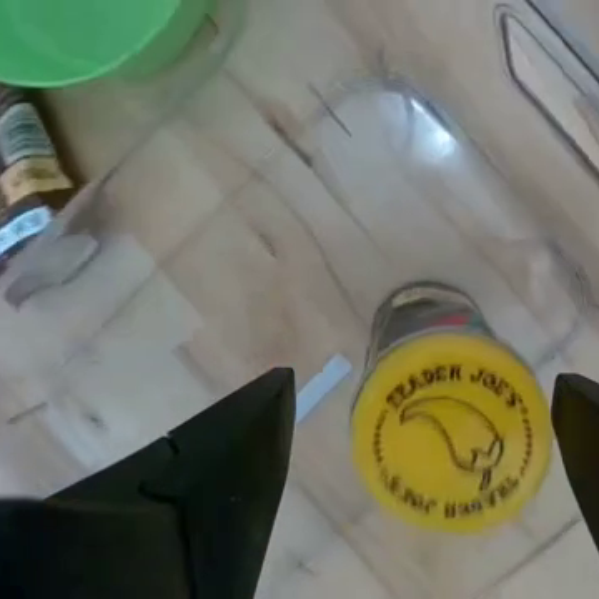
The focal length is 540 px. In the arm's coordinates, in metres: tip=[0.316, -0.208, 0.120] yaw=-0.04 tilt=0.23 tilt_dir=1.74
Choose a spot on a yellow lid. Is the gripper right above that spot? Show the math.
Yellow lid: at (451, 431)
Going straight down, the gripper lands at: (425, 374)
Error right in the image ≈ 0.007 m
Error up in the image ≈ -0.014 m
Image right, in the arm's axes = (cos(yaw), sin(yaw)) = (cos(-0.04), sin(-0.04)) = (0.999, -0.040)
Image up, in the arm's axes = (-sin(yaw), cos(yaw)) = (0.040, 0.999)
Move = error right × image right + error up × image up = 0.007 × (0.999, -0.040) + (-0.014) × (0.040, 0.999) = (0.006, -0.014) m
New position = tip + move = (0.316, -0.208) + (0.006, -0.014) = (0.322, -0.222) m
Length of the move = √(0.006² + (-0.014)²) = 0.015 m
Lined up (within 0.02 m)? 0.015 < 0.02, so yes
